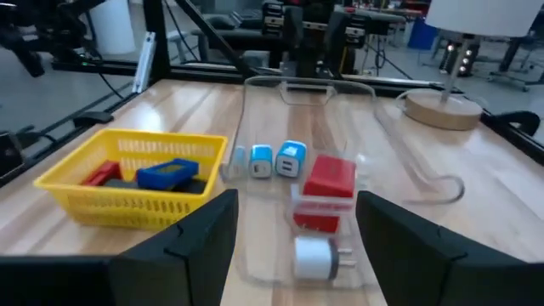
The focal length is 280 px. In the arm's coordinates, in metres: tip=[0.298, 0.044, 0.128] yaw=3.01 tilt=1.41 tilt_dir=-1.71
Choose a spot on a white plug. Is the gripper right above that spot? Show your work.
White plug: pixel (314, 257)
Going straight down, the gripper lands: below the image
Offset right in the image: about 0.029 m
Offset up in the image: about 0.063 m
Image right, in the arm's axes = (cos(yaw), sin(yaw)) = (cos(3.01), sin(3.01)) = (-0.991, 0.131)
Image up, in the arm's axes = (-sin(yaw), cos(yaw)) = (-0.131, -0.991)
Move = offset right * image right + offset up * image up = 0.029 * (-0.991, 0.131) + 0.063 * (-0.131, -0.991) = (-0.037, -0.059) m
Goal = tip + move = (0.298, 0.044) + (-0.037, -0.059) = (0.261, -0.015) m
Distance to move = sqrt((-0.037)^2 + (-0.059)^2) = 0.070 m
Lined up (within 0.02 m)? 0.070 >= 0.02, so no
